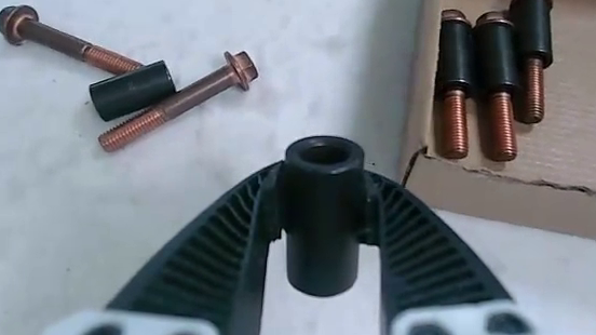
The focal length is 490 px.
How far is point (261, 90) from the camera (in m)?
0.23
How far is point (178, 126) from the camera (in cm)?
22.3
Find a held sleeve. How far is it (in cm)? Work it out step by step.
Position in the image: (326, 215)
Edges: (319, 136), (328, 297)
Size in the image = √((328 − 319)² + (297 − 136)²) = 161 px
Actual size ≈ 4.2 cm
Distance from the camera = focal length × actual size / size in the image = 490 × 4.2 / 161 = 12.8 cm
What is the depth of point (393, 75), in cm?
24.1
